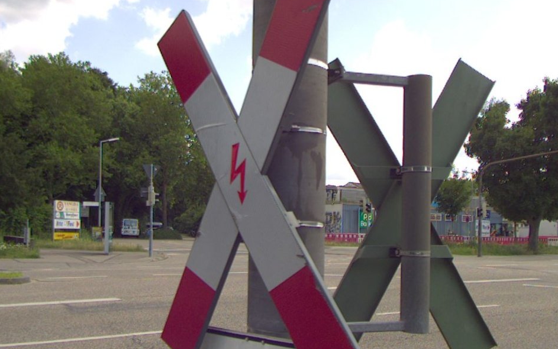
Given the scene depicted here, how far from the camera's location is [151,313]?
26.5ft

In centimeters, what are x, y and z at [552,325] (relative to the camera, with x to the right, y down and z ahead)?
(386, 206, 840)

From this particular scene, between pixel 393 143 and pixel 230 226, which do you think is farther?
pixel 393 143

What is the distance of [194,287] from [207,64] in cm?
936

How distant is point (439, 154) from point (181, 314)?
6371 mm

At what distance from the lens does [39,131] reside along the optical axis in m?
58.7

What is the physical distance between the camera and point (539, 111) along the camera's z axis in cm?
4166

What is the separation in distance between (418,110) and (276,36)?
2.33 ft

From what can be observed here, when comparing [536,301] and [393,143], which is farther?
[536,301]

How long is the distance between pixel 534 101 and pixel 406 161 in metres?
46.2

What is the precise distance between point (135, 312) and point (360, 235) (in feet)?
21.4

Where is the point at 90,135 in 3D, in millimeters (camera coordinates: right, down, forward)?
(-17657, -3544, 53765)

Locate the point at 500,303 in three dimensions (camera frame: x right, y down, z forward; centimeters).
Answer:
(386, 218, 1032)

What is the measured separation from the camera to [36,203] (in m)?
39.9

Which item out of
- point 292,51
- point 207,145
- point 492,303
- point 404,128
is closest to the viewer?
point 292,51

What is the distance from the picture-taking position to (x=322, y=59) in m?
2.24

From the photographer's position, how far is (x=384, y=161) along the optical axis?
2.44 m

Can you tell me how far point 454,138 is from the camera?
2.50m

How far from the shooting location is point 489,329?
307 inches

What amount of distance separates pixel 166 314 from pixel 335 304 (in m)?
2.91

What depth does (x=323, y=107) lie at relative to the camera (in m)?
2.28

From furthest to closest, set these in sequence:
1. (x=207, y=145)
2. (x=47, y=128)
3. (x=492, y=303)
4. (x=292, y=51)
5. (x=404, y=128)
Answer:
(x=47, y=128) > (x=492, y=303) > (x=404, y=128) > (x=207, y=145) > (x=292, y=51)

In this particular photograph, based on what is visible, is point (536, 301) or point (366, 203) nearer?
point (366, 203)
